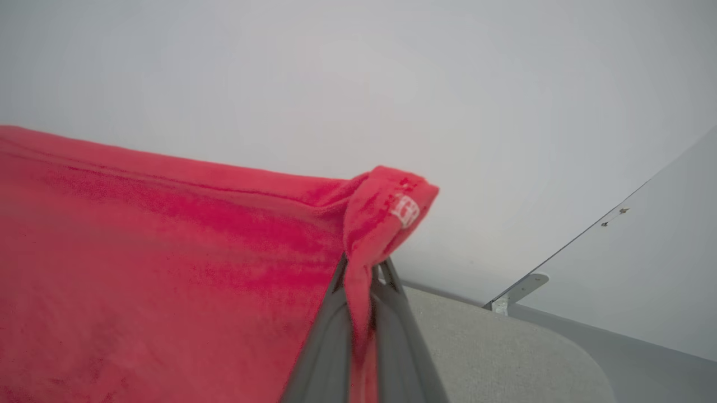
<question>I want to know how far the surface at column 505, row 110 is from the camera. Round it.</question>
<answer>Around 32 cm</answer>
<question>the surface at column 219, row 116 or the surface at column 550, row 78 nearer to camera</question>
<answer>The surface at column 550, row 78</answer>
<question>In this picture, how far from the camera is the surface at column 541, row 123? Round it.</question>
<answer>Around 32 cm</answer>
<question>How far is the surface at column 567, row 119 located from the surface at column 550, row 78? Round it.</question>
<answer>Around 6 cm</answer>
